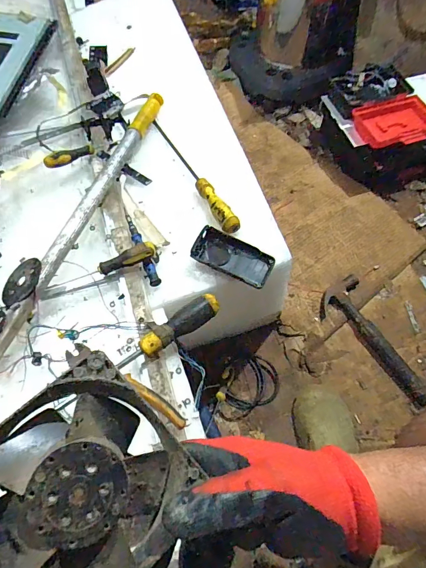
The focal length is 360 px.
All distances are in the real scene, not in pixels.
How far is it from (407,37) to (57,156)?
101.5 centimetres

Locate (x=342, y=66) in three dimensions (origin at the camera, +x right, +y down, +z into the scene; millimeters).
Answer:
(382, -645, 1077)

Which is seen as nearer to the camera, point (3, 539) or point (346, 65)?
point (3, 539)

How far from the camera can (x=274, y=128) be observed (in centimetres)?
112.7

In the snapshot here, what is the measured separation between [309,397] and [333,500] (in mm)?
497

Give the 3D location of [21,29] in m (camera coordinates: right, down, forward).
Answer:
(-0.388, -0.514, 0.737)

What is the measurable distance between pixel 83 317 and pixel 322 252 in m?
0.619

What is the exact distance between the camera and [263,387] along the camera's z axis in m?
0.751

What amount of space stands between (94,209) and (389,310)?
0.681m

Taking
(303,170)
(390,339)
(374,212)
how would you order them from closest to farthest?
(390,339)
(374,212)
(303,170)

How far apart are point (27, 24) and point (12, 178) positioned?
15.13 inches

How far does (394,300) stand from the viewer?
0.859m

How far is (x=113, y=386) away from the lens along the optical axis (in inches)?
9.03

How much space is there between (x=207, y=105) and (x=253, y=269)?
1.167ft

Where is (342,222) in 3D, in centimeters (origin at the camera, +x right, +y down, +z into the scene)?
(33.7, -16.1, 94.8)

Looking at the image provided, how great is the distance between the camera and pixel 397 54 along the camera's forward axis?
1015 millimetres

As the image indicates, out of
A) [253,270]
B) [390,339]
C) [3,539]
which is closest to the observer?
[3,539]

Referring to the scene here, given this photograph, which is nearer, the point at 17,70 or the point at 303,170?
the point at 17,70

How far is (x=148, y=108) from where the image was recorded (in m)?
0.652

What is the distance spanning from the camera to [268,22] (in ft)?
3.683

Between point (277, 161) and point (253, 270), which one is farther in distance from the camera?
point (277, 161)

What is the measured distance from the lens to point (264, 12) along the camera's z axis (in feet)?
3.658

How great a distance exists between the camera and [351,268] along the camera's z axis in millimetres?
886
